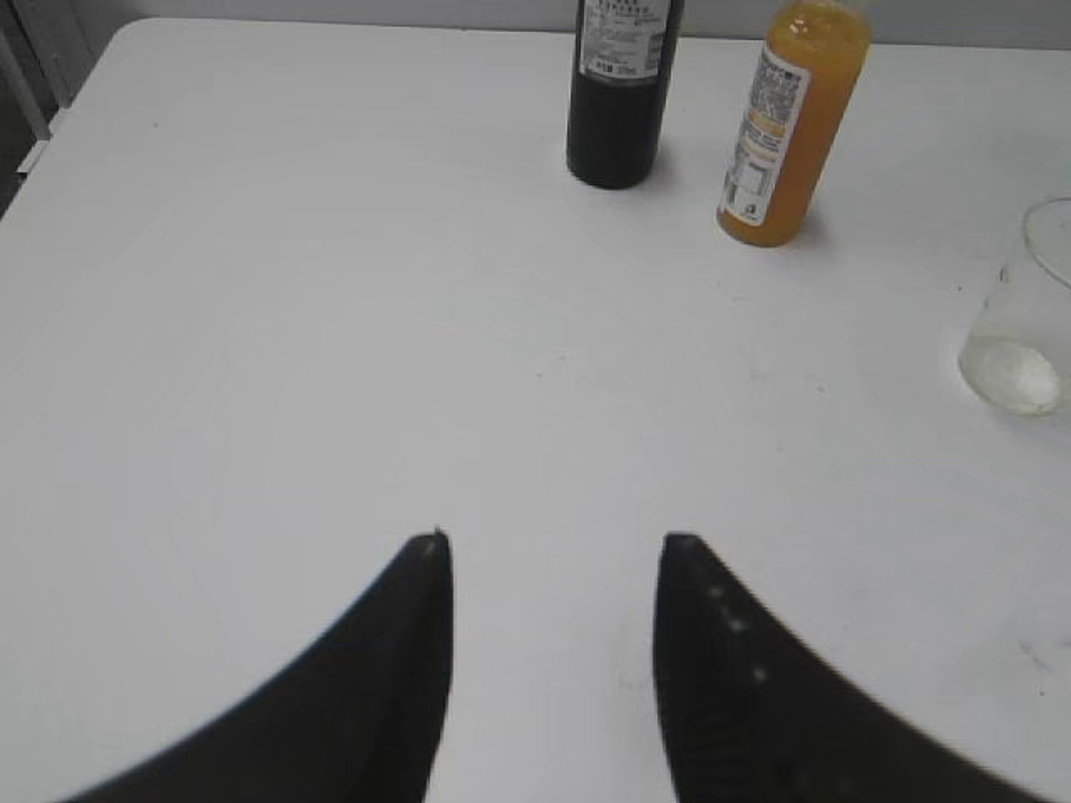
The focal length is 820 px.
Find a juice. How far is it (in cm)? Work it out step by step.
Pixel: (621, 84)
Opposite edges: (571, 88), (666, 97)
Size in the image = sqrt((666 - 571)^2 + (97 - 88)^2) = 95 px
Physical size ≈ 5.8 cm
Depth = focal length * physical size / size in the image = 820 * 5.8 / 95 = 50.1 cm
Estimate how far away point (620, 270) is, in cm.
49.9
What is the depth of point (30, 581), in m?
0.35
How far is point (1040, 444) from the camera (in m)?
0.43
